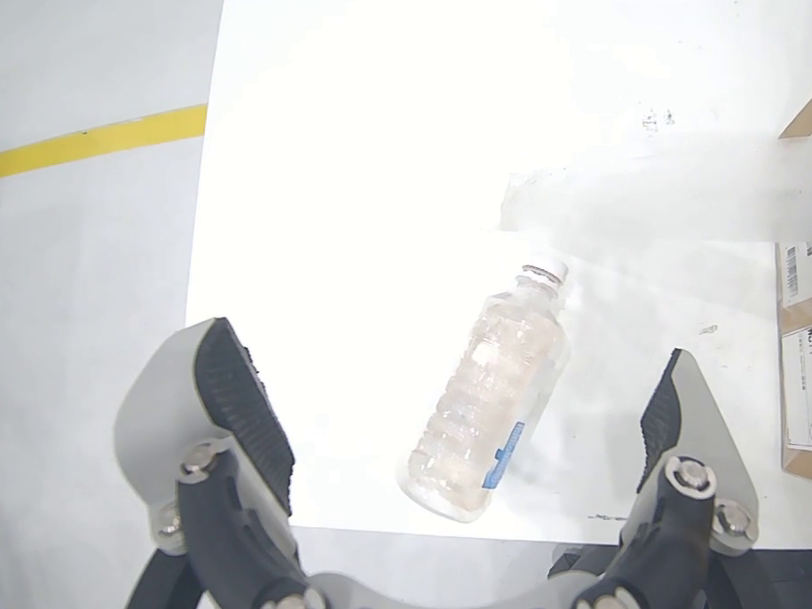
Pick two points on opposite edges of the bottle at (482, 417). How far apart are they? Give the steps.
True size ≈ 18.0 cm
Edge pixels: (433, 511), (563, 264)
Size in the image = √((563 - 433)² + (511 - 264)²) = 279 px
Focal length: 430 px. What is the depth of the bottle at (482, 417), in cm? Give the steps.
Depth = focal length × true size / size in the image = 430 × 18.0 / 279 = 27.7 cm
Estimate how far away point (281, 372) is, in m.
0.355
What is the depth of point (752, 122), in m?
0.311
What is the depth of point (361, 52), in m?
0.384
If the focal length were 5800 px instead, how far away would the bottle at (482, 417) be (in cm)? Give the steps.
Depth = focal length × true size / size in the image = 5800 × 18.0 / 279 = 374.2 cm
